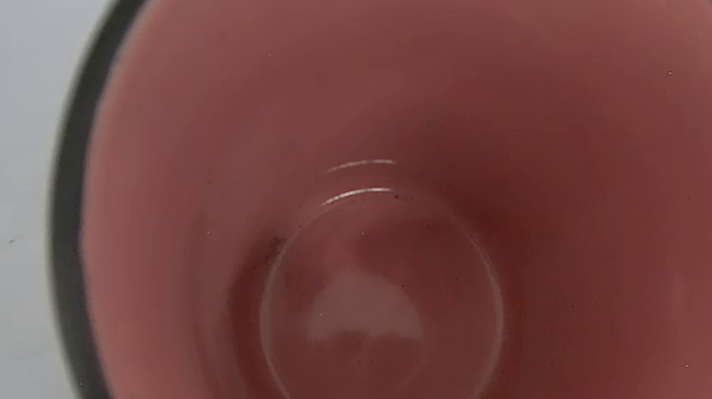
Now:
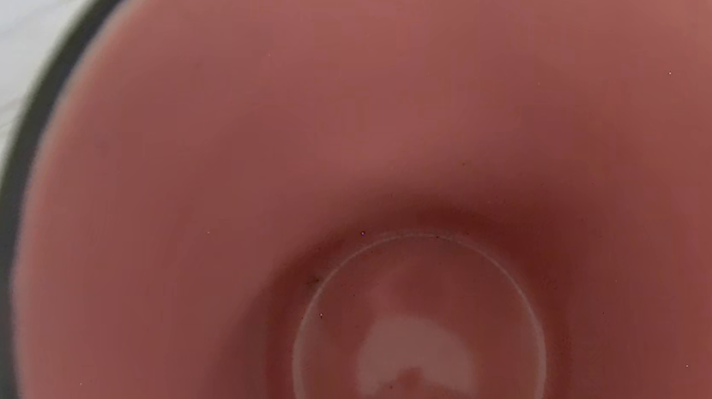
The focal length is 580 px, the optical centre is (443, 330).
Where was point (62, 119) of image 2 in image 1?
moved
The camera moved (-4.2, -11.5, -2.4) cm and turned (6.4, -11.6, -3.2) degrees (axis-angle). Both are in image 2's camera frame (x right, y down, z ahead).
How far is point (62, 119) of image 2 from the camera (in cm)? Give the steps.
Match in image 1: it moved, so can't triangulate
Depth: about 5.7 cm
